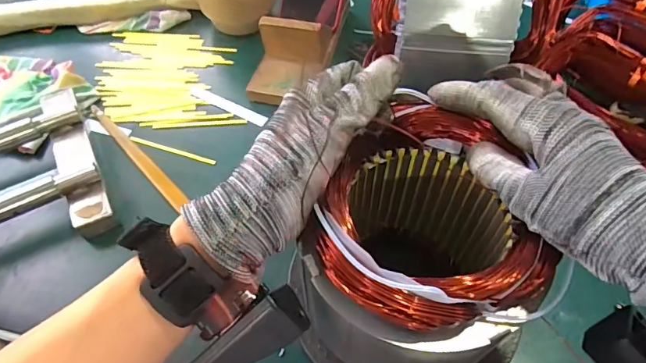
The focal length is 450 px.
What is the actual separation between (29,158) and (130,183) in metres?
0.135

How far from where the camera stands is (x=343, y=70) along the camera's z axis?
0.892 feet

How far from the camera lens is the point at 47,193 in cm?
42.0

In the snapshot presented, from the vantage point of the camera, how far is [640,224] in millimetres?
197

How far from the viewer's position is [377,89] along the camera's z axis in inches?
9.67

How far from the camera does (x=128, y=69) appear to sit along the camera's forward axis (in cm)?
57.4

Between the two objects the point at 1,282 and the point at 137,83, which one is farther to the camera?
the point at 137,83

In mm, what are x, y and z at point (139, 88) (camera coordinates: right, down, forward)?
(-229, -115, 548)

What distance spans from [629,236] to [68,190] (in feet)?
1.471

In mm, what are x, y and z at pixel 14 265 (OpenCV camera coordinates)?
(-298, 81, 418)

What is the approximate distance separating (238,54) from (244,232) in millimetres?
420

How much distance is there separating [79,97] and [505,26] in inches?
18.84

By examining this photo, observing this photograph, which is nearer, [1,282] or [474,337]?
[474,337]

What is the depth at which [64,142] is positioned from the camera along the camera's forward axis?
46.5 cm

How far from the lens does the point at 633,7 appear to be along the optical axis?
48.3cm

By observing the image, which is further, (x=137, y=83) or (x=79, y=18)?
(x=79, y=18)

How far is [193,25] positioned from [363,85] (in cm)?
46.4

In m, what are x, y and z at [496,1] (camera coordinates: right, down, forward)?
(0.154, -0.161, 0.407)

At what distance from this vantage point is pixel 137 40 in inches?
23.77

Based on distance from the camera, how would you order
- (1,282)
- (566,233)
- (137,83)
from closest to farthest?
(566,233) < (1,282) < (137,83)

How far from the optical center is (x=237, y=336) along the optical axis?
0.806 feet

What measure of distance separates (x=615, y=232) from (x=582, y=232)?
1.3cm

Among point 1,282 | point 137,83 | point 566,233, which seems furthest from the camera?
point 137,83
